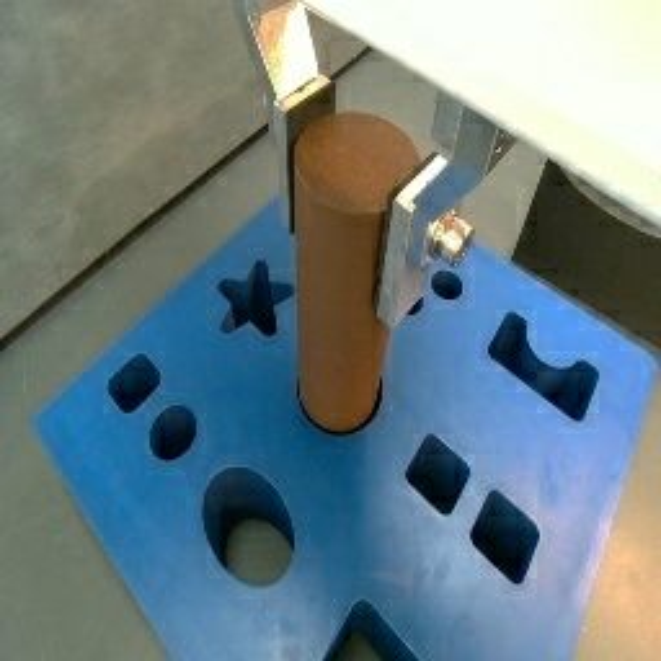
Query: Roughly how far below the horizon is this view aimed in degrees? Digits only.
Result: 50
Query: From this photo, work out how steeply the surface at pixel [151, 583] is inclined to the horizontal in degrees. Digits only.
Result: 1
